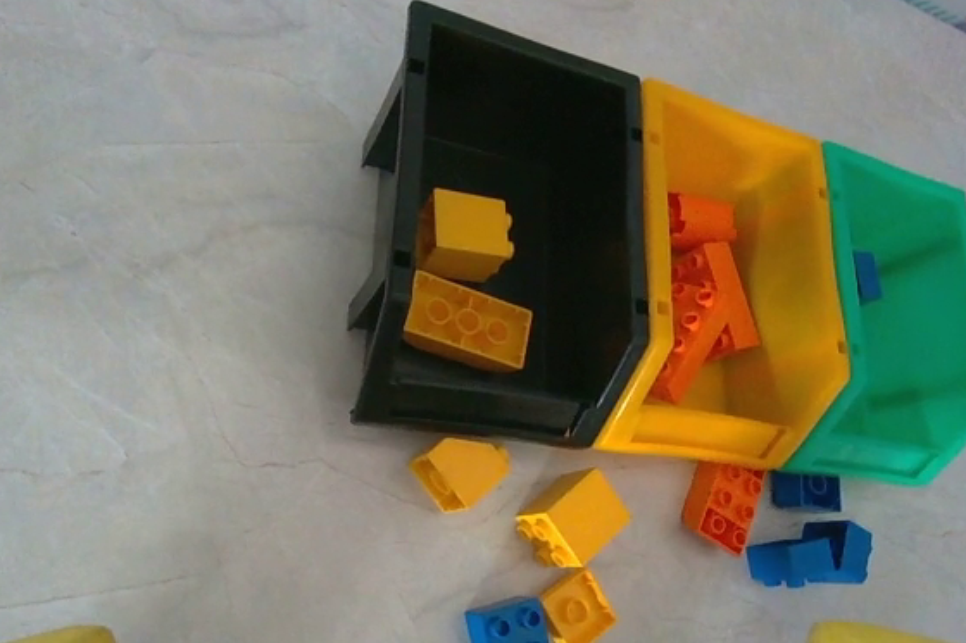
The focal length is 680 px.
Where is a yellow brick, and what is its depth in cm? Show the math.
Position in the image: (577, 514)
Opposite edges: (535, 552), (611, 488)
Span in pixels = sqrt((611 - 535)**2 + (552 - 488)**2) = 99 px
True span ~ 5.0 cm
Distance from the camera = focal length * true span / span in pixels = 680 * 5.0 / 99 = 34.3 cm
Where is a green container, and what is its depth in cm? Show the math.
Position in the image: (918, 397)
Opposite edges: (887, 479), (923, 178)
Span in pixels = sqrt((923 - 887)**2 + (479 - 178)**2) = 303 px
True span ~ 18.2 cm
Distance from the camera = focal length * true span / span in pixels = 680 * 18.2 / 303 = 40.8 cm
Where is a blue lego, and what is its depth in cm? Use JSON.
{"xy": [508, 630], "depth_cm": 30.7}
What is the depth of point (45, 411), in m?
0.277
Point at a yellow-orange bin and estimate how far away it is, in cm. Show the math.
Position in the image: (752, 402)
Opposite edges: (715, 460), (759, 120)
Span in pixels = sqrt((759 - 715)**2 + (460 - 120)**2) = 343 px
True span ~ 18.3 cm
Distance from the camera = focal length * true span / span in pixels = 680 * 18.3 / 343 = 36.3 cm
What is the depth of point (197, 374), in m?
0.302
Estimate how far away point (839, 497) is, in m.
0.397
